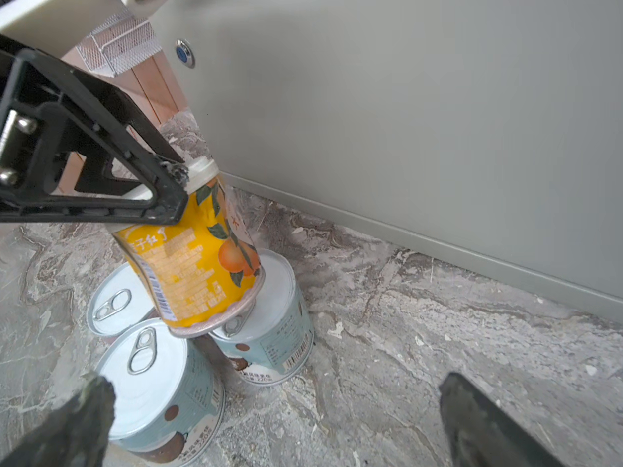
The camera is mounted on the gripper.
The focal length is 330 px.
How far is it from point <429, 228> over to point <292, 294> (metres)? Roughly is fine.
0.13
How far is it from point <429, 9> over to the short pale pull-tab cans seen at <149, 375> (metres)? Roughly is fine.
0.26
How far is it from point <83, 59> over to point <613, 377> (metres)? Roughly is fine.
0.77
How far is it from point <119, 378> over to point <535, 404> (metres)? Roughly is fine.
0.26
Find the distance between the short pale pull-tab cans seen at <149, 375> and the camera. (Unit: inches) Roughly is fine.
9
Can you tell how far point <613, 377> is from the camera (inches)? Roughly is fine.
9
